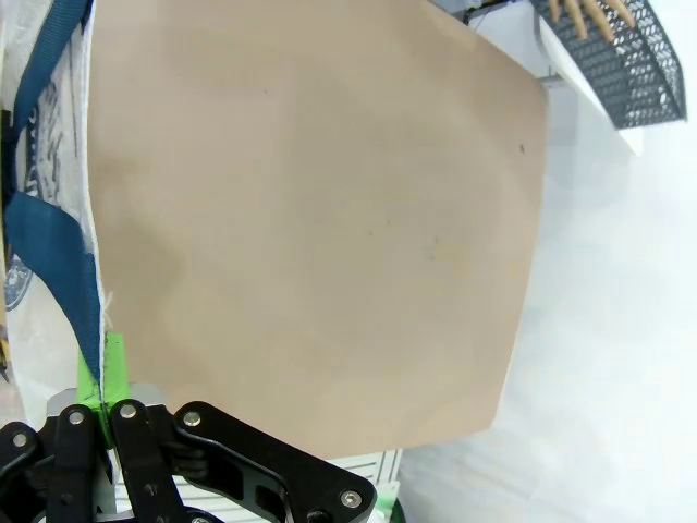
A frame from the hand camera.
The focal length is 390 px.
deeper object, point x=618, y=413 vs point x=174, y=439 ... Point x=618, y=413.
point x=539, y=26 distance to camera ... 343 mm.
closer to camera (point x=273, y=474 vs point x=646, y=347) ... Point x=273, y=474.
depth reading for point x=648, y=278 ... 383 mm.
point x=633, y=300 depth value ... 386 mm.
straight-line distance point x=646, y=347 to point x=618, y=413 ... 95 mm.
